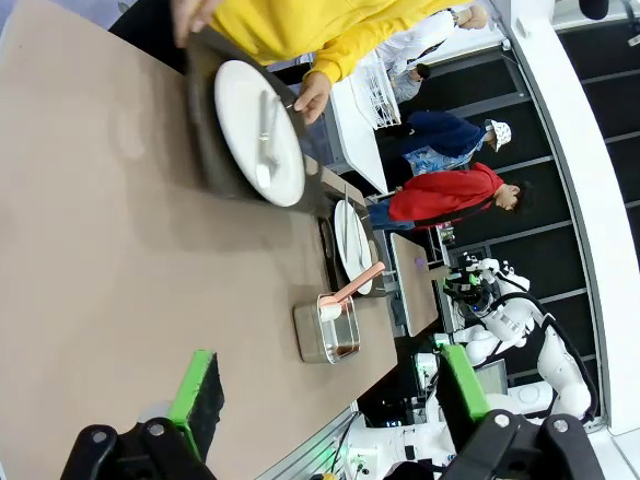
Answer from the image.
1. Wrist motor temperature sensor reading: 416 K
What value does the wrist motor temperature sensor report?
The wrist motor temperature sensor reports 416 K.
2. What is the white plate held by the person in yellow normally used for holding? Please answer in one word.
Food
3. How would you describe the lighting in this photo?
The scene is brightly lit.
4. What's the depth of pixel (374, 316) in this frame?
1.12 m
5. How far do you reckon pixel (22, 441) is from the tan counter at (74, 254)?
0.18 m
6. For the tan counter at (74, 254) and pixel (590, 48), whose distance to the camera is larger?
pixel (590, 48)
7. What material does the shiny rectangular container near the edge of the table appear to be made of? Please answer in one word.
Metal
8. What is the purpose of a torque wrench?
A torque wrench is used to tighten a fastener to a specified torque.
